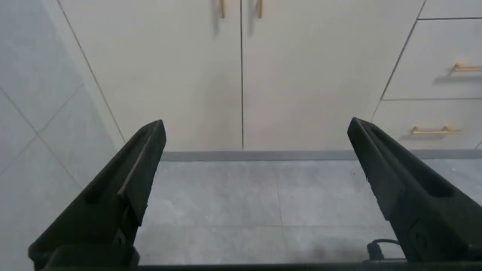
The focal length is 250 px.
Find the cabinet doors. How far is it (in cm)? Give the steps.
Location: (302, 75)
Endpoints: (243, 75), (388, 75)
Span in pixels = 388 - 243 = 145 px
Actual span ≈ 39.7 cm
Depth = focal length * actual span / span in pixels = 250 * 39.7 / 145 = 68.4 cm
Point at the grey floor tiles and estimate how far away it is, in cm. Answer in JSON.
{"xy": [256, 203], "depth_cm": 85.0}
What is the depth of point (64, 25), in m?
0.586
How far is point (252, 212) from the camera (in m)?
0.826
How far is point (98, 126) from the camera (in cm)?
76.2
